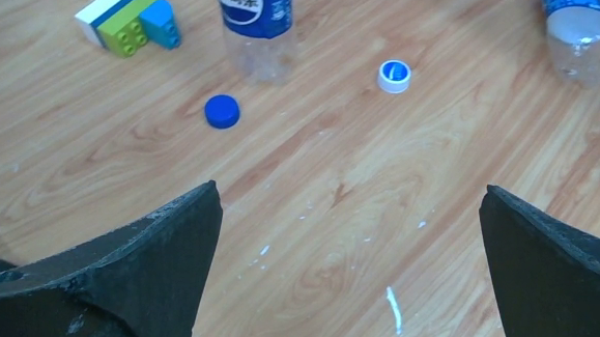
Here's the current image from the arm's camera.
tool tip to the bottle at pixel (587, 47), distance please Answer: 36.5cm
